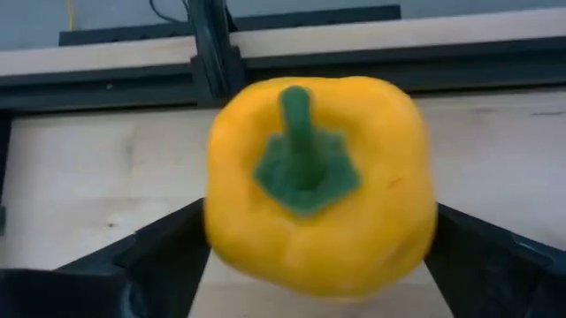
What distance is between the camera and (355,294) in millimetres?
77

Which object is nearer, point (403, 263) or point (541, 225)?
point (403, 263)

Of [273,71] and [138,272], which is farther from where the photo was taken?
[273,71]

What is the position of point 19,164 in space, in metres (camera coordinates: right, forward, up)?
(-0.168, 0.178, -0.002)

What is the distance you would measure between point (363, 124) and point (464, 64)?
0.097m

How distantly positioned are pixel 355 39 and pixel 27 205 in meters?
0.219

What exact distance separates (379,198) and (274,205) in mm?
29

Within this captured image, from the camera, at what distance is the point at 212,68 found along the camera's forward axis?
0.137 meters

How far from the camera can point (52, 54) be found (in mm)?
185

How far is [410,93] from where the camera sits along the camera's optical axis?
156 millimetres

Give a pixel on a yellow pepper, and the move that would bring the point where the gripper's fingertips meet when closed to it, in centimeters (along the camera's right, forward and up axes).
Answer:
(319, 185), offset (0.0, -2.7, 1.2)

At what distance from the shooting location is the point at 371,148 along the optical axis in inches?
3.20

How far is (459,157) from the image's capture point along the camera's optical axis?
148 millimetres

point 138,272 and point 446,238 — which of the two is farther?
point 446,238

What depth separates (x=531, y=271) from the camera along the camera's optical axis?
0.194 ft

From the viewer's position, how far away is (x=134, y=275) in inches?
2.37

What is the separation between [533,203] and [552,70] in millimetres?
66

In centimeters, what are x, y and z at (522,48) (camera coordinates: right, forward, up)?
(11.6, 13.8, 5.6)
